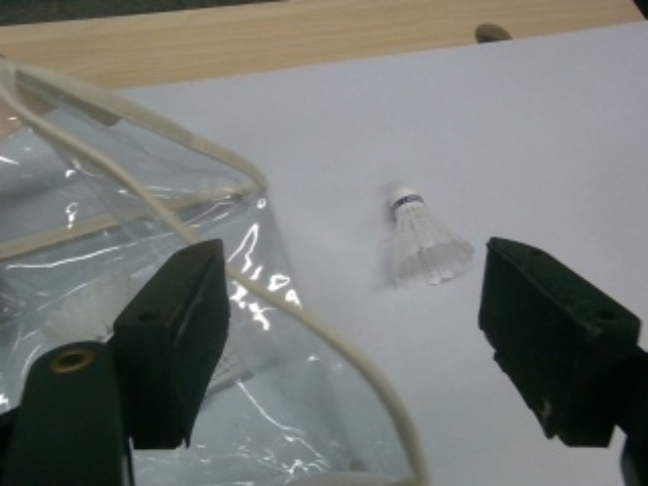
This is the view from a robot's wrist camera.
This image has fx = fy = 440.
Does pixel [250, 260] lie beyond 30 inches of the camera? True or false?
false

Which is more close to camera, pixel [482, 381] or pixel [361, 112]?
pixel [482, 381]

How far is pixel [632, 252] from me, looking through this camera (inches)? Digits only.
16.6

distance camera pixel [476, 122]
(Unit: inches) Digits only.
17.0

quick check: pixel [395, 45] or pixel [264, 185] closer to cam?
pixel [264, 185]

